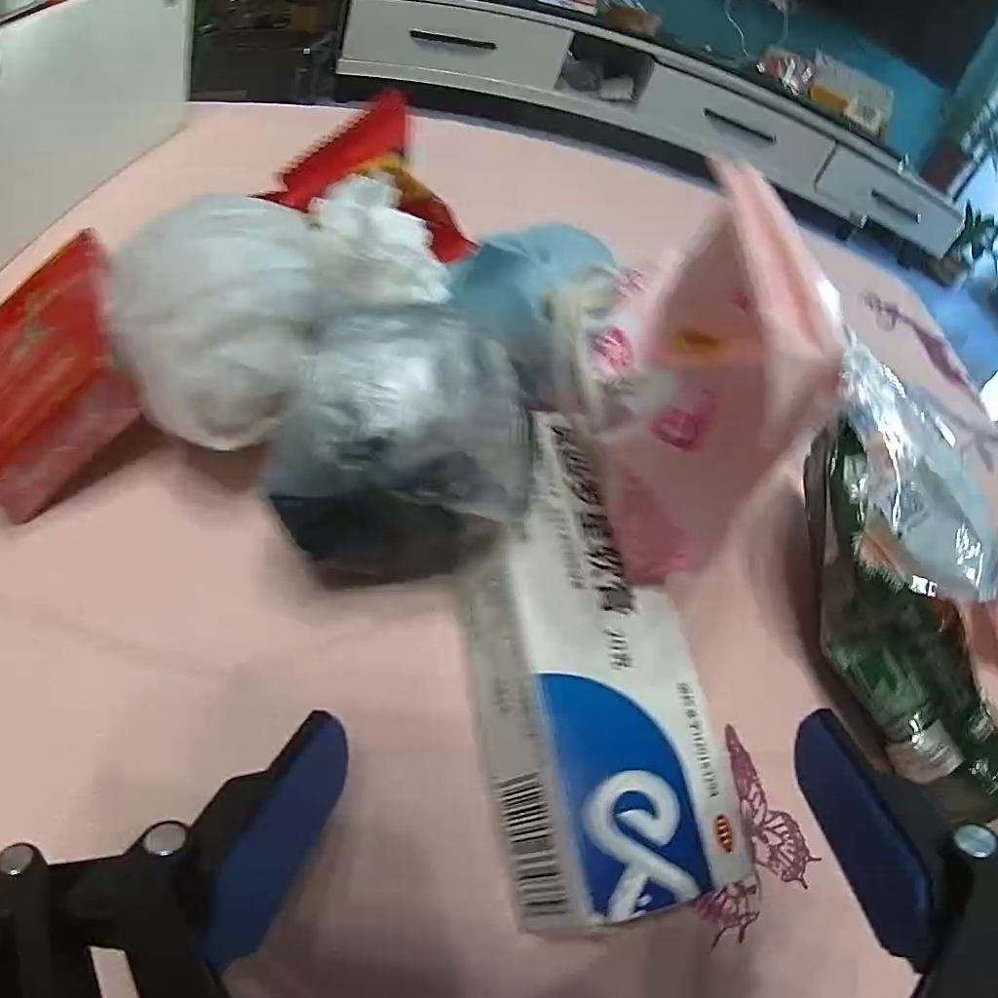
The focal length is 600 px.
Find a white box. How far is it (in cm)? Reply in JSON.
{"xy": [605, 765], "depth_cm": 12.4}
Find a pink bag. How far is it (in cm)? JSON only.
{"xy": [719, 361], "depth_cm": 10.2}
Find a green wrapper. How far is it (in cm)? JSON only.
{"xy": [893, 647], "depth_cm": 15.4}
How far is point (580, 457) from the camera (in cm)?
16.1
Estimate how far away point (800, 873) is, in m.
0.144
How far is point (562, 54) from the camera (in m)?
1.164
